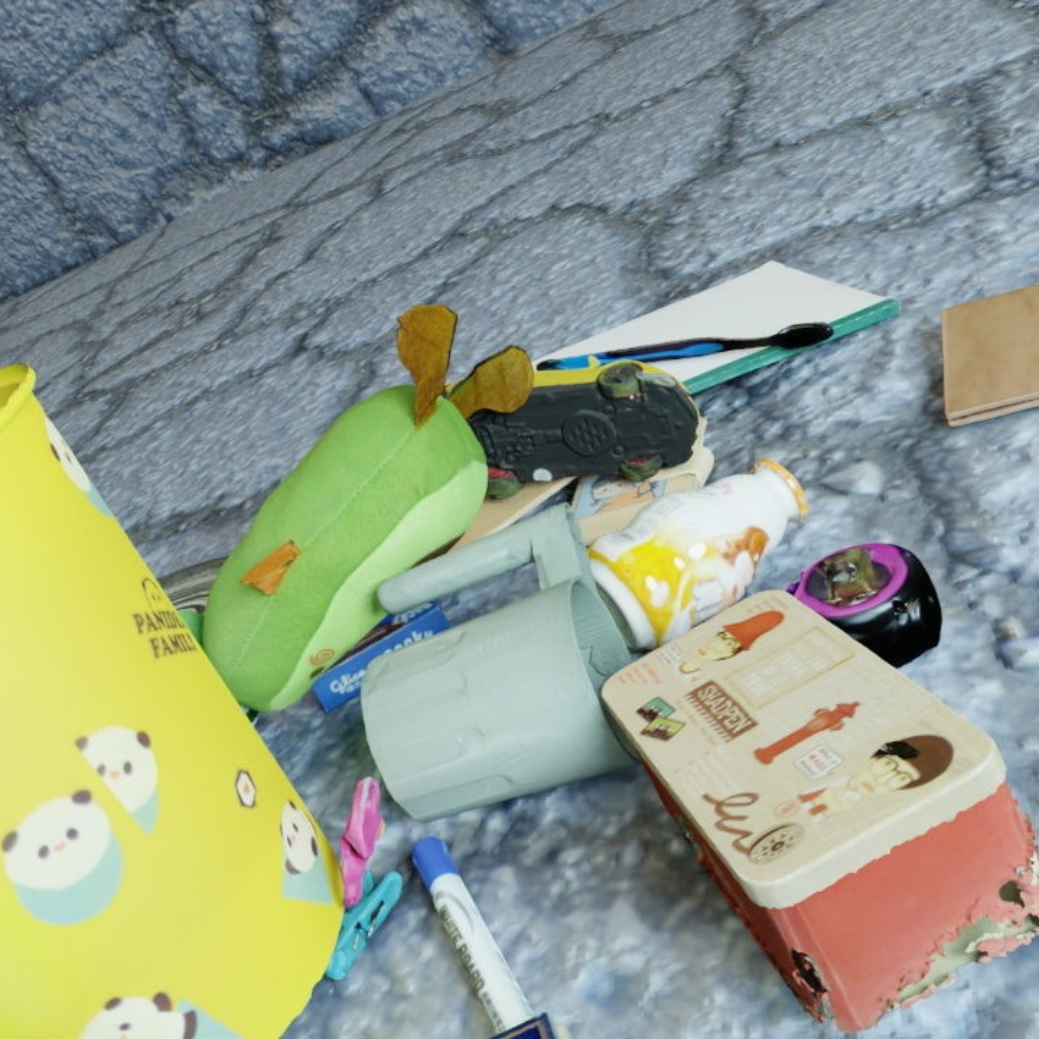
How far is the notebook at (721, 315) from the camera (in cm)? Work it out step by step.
Edges: (544, 359), (899, 308)
Physical size ≈ 23.3 cm
Apparent size = √((899 - 544)² + (359 - 308)²) = 359 px
Focal length ≈ 1320 px
Distance from the camera = focal length · physical size / apparent size = 1320 · 23.3 / 359 = 85.7 cm
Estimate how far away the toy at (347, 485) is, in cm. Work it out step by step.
Edges: (514, 348), (250, 710)
Physical size ≈ 22.9 cm
Apparent size = √((514 - 250)² + (710 - 348)²) = 448 px
Distance from the camera = focal length · physical size / apparent size = 1320 · 22.9 / 448 = 67.5 cm
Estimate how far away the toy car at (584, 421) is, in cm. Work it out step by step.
Edges: (476, 439), (699, 413)
Physical size ≈ 12.6 cm
Apparent size = √((699 - 476)² + (439 - 413)²) = 225 px
Distance from the camera = focal length · physical size / apparent size = 1320 · 12.6 / 225 = 73.9 cm
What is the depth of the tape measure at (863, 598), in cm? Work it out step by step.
Edges: (818, 560), (938, 643)
Physical size ≈ 6.1 cm
Apparent size = √((938 - 818)² + (643 - 560)²) = 146 px
Distance from the camera = focal length · physical size / apparent size = 1320 · 6.1 / 146 = 55.2 cm
